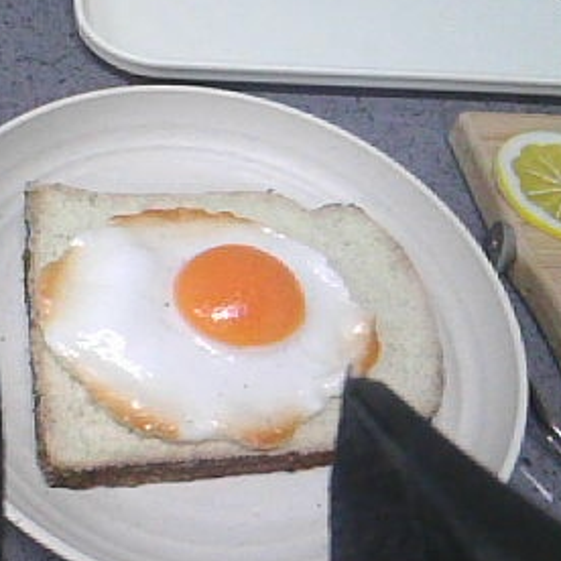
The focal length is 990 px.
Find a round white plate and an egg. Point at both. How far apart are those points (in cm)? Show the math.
Round white plate: pixel (232, 543), depth ~ 28.8 cm
Egg: pixel (214, 330), depth ~ 30.7 cm
Offset across the image ~ 5.9 cm
Depth offset = 30.7 - 28.8 = 1.9 cm
Total distance = sqrt(offset across the image**2 + depth offset**2) = sqrt(5.9**2 + 1.9**2) = 6.2 cm
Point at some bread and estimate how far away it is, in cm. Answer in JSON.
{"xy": [88, 448], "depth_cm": 28.4}
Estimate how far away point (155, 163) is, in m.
0.378
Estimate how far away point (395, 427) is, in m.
0.101
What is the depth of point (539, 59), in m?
0.480
